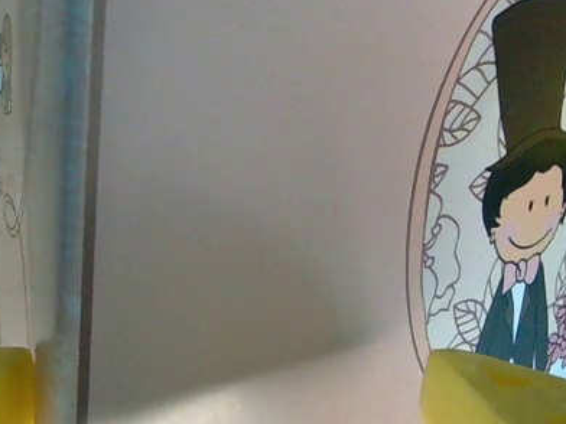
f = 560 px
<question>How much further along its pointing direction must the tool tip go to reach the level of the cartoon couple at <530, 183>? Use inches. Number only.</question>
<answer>1.4</answer>
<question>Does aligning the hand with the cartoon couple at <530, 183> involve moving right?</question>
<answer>yes</answer>
